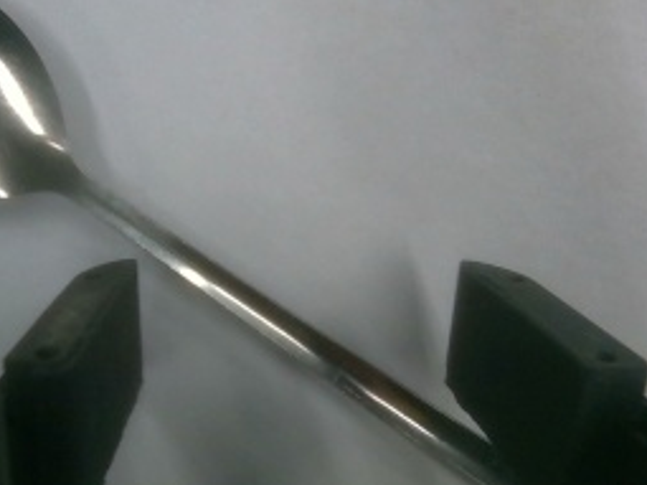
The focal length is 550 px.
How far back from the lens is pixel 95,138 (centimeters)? I'd say 10.4 centimeters.
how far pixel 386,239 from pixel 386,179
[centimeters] Around 1.3 centimeters, point to point.
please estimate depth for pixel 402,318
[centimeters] Its depth is about 12.1 centimeters.
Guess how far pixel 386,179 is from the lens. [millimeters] I'd say 119 millimeters.
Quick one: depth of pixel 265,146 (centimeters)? Roughly 11.2 centimeters from the viewpoint.
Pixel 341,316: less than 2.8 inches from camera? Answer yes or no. no
